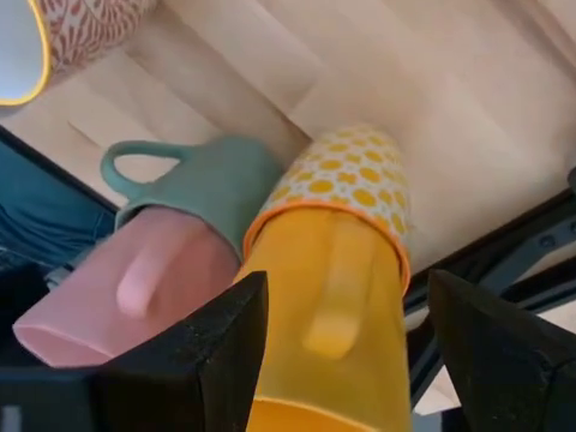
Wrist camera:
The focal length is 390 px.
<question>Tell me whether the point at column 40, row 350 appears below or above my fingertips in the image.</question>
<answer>Below.</answer>
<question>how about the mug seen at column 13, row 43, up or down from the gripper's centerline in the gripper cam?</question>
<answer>Up.</answer>
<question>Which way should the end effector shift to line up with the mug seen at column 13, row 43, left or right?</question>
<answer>Left.</answer>
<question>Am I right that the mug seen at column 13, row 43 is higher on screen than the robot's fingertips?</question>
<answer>Yes.</answer>
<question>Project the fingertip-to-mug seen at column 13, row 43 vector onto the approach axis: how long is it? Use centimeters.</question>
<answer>8.9cm.</answer>
